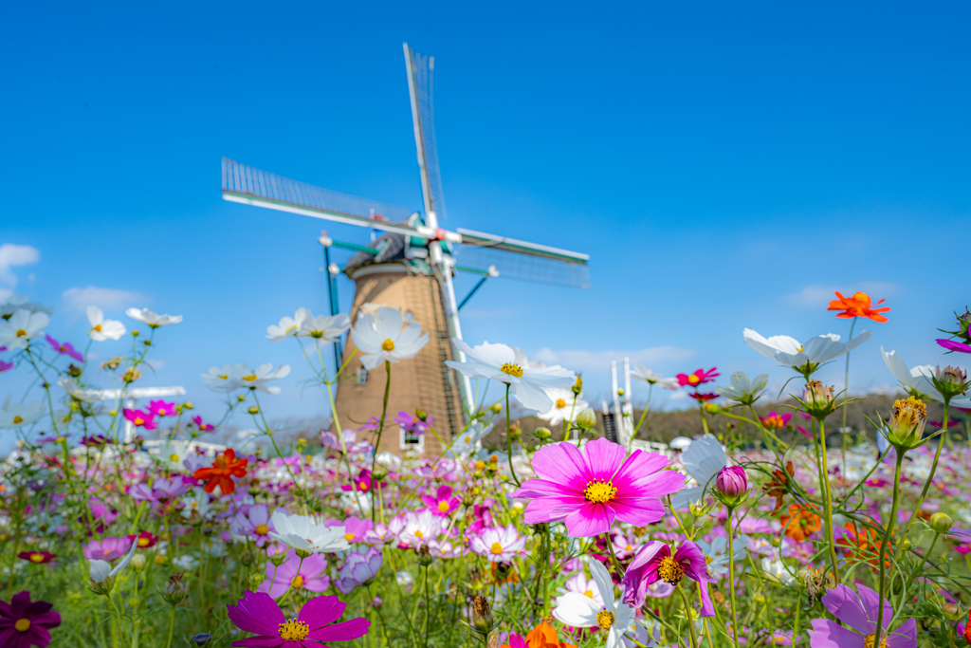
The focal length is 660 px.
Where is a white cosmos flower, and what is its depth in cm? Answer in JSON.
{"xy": [803, 350], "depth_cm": 36.8}
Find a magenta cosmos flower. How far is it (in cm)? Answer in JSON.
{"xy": [597, 487], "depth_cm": 30.2}
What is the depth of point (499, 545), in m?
0.494
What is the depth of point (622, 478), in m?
0.307
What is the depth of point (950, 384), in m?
0.305
